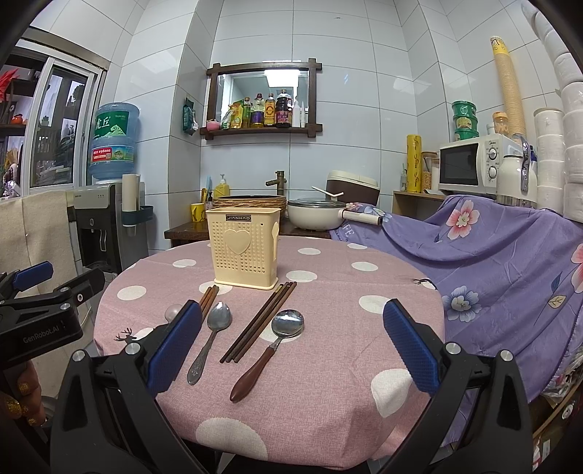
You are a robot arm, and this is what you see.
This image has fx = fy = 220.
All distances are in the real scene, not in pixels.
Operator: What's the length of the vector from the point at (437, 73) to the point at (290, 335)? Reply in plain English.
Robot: The real-world distance between the point at (437, 73) and the point at (290, 335) is approximately 1572 millimeters.
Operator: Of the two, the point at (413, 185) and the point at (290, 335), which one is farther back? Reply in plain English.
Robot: Of the point at (413, 185) and the point at (290, 335), the one farther from the camera is the point at (413, 185).
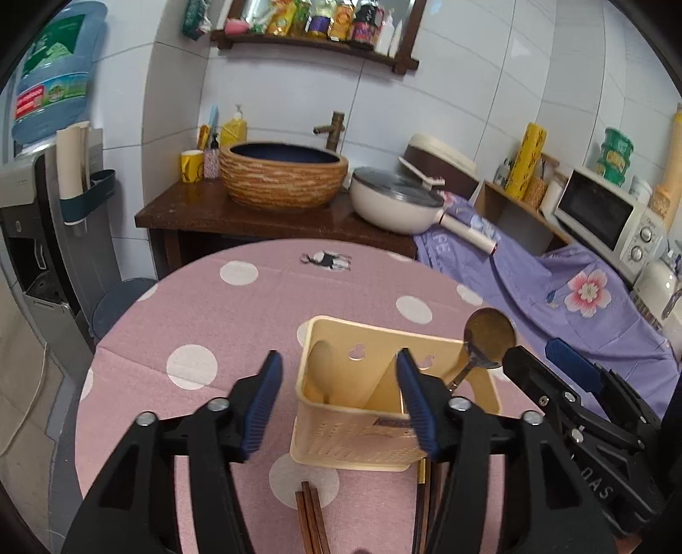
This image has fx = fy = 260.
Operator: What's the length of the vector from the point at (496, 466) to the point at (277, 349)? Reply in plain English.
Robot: The real-world distance between the point at (496, 466) and the point at (277, 349) is approximately 346 millimeters.
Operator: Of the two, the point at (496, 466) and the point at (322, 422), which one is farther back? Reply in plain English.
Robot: Of the point at (496, 466) and the point at (322, 422), the one farther from the camera is the point at (496, 466).
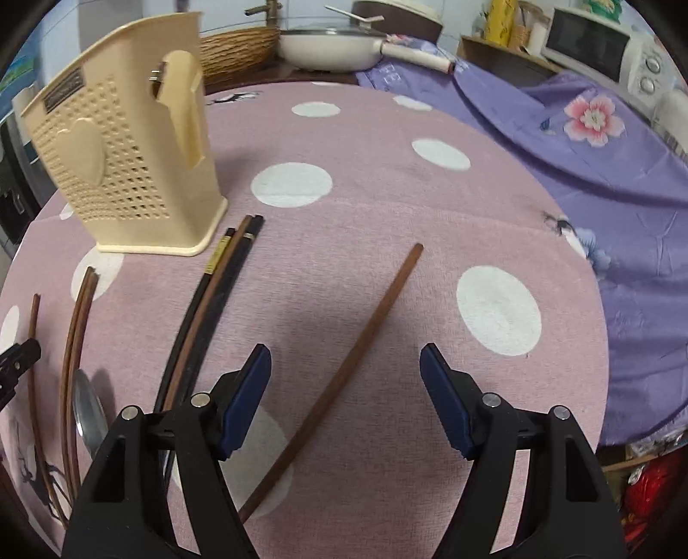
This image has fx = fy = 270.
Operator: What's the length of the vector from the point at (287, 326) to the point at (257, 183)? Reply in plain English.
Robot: The real-world distance between the point at (287, 326) and the point at (257, 183) is approximately 139 millimeters.
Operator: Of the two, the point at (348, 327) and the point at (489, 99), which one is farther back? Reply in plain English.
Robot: Of the point at (348, 327) and the point at (489, 99), the one farther from the camera is the point at (489, 99).
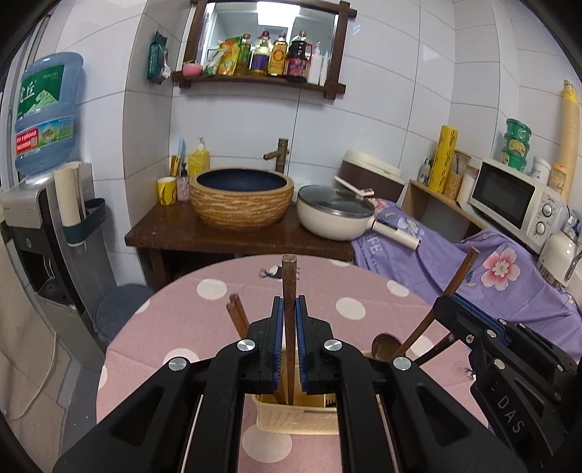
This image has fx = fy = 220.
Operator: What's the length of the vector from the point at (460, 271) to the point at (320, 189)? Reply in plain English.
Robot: The real-world distance between the point at (460, 271) and the point at (320, 189) is approximately 774 millimeters.
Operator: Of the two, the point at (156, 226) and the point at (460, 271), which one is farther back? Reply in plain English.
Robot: Of the point at (156, 226) and the point at (460, 271), the one farther from the camera is the point at (156, 226).
